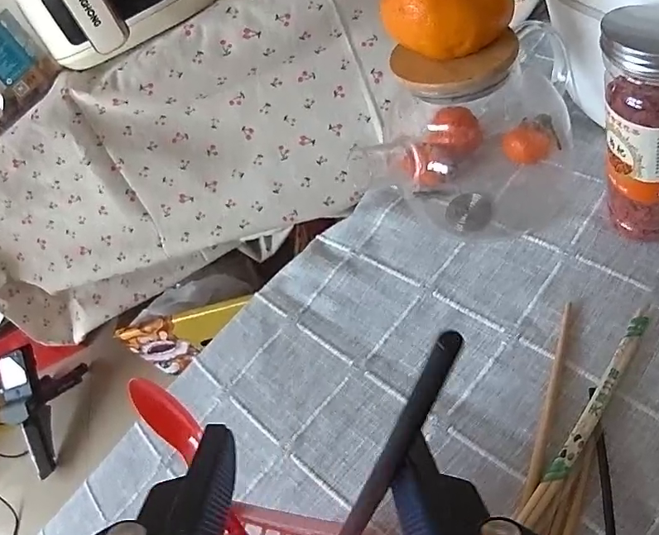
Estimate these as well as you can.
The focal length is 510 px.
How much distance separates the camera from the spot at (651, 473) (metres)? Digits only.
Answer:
0.218
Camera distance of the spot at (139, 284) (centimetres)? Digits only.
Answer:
64.7
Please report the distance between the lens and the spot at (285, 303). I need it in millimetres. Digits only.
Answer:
386
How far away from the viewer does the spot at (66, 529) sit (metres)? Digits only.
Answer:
0.337
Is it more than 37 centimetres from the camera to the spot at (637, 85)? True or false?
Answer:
false
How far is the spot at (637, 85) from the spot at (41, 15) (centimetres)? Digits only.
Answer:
53.2
